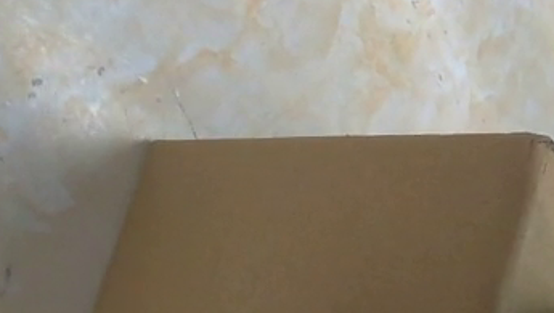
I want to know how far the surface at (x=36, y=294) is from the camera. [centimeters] 25.5 cm
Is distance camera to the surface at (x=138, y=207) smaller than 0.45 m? yep
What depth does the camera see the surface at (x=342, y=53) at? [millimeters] 333 mm
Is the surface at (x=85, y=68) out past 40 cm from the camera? nope
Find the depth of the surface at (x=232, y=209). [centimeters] 20.8 cm
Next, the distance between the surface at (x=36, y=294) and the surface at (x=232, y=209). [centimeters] 9.0 cm
